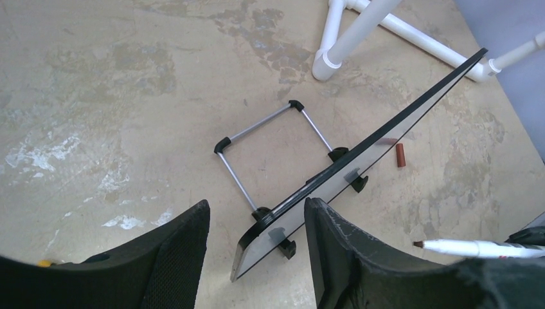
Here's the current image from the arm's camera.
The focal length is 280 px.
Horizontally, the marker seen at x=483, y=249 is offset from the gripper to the right.
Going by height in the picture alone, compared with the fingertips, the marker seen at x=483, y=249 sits lower.
